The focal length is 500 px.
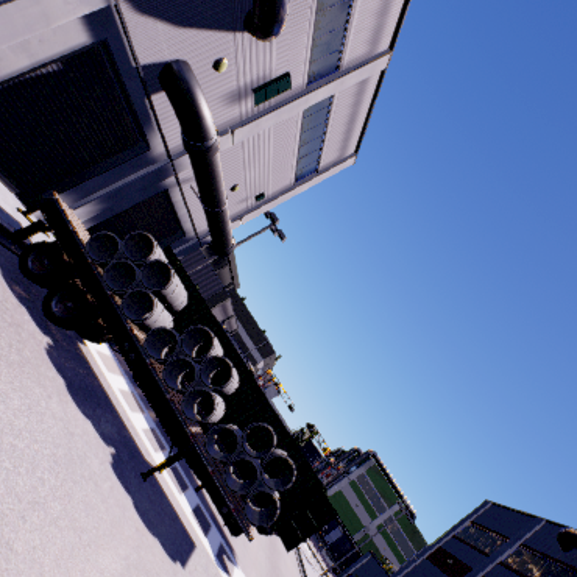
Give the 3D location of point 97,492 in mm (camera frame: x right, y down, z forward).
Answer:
(-3307, 3586, 8876)

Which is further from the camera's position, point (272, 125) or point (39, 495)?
point (272, 125)

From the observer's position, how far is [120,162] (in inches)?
688

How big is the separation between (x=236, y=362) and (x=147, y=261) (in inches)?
270

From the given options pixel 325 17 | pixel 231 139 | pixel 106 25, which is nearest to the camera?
pixel 106 25

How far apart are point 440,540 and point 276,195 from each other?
29922mm

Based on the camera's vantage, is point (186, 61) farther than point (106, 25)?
Yes

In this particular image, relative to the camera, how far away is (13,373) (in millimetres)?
8640

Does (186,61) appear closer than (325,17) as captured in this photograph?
Yes

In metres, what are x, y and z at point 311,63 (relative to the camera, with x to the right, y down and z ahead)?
(0.92, -8.24, 18.74)

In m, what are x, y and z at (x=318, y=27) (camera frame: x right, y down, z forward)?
(1.11, -8.77, 17.21)

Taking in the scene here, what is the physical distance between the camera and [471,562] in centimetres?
3220

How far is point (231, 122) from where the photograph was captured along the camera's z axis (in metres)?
19.0

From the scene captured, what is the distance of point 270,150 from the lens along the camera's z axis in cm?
2263

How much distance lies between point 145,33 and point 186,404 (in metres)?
9.53

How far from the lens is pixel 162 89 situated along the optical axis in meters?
15.2

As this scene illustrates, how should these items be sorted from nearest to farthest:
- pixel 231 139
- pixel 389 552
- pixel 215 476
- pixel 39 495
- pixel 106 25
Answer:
pixel 39 495 → pixel 215 476 → pixel 106 25 → pixel 231 139 → pixel 389 552

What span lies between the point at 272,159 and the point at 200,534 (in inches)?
634

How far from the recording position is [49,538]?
6474mm

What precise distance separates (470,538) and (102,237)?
116 feet

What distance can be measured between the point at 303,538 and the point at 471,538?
87.6 feet

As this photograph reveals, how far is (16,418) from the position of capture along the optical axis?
7712 mm

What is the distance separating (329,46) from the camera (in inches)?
727
